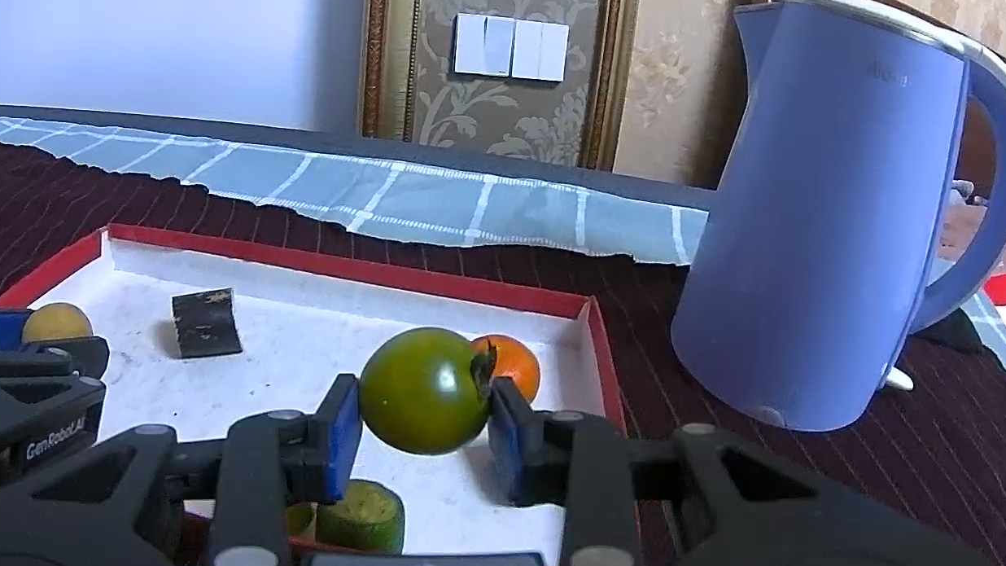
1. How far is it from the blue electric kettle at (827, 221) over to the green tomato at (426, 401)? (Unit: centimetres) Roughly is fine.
24 cm.
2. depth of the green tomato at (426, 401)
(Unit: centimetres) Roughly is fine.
13 cm.
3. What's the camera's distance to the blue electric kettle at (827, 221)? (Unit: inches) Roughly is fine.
10 in.
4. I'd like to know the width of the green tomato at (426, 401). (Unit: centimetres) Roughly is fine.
3 cm.
